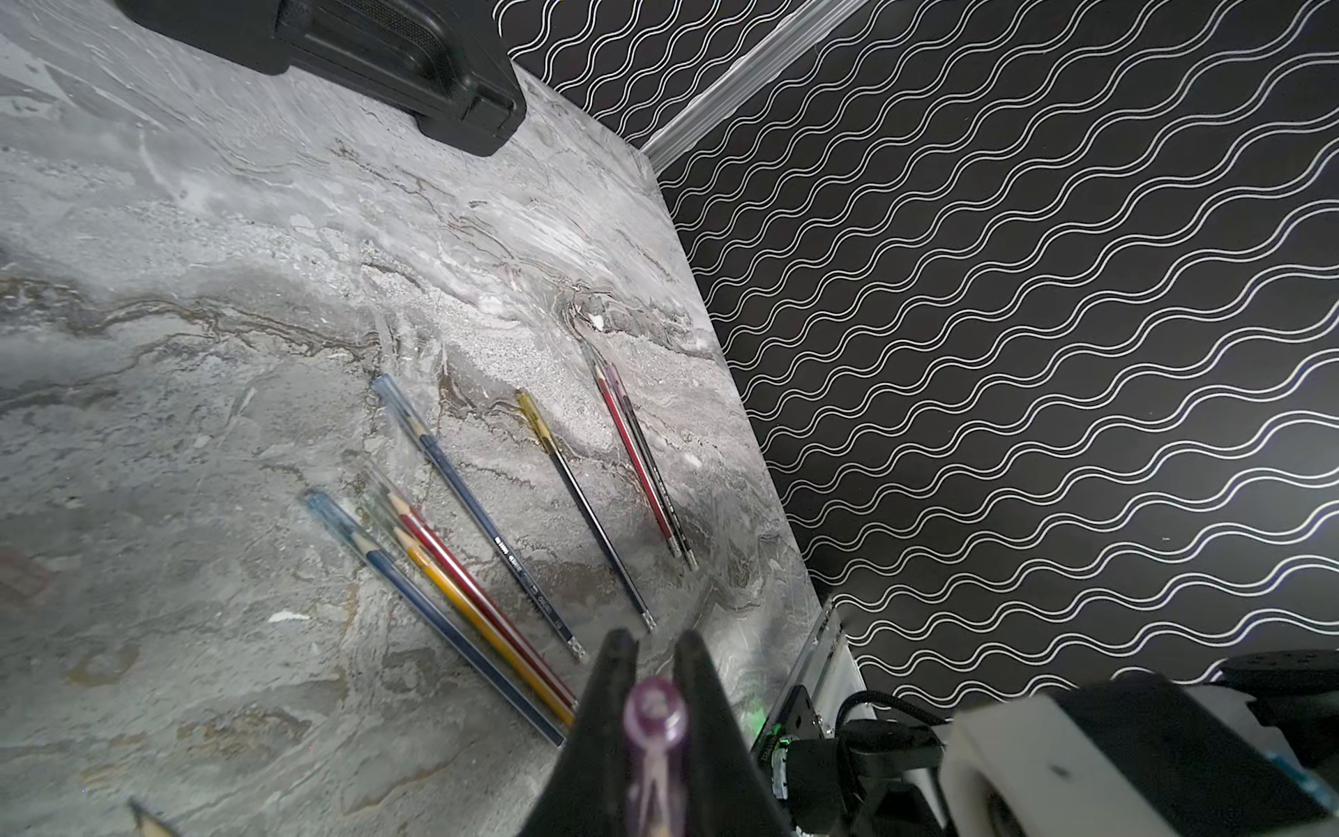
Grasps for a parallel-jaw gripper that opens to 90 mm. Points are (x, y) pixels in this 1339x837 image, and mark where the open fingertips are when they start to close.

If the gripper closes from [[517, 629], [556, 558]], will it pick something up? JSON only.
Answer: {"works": false, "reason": "misses"}

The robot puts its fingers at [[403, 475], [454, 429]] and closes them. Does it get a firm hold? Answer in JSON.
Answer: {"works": true}

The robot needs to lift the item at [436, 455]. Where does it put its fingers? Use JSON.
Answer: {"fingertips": [[412, 502], [473, 448]]}

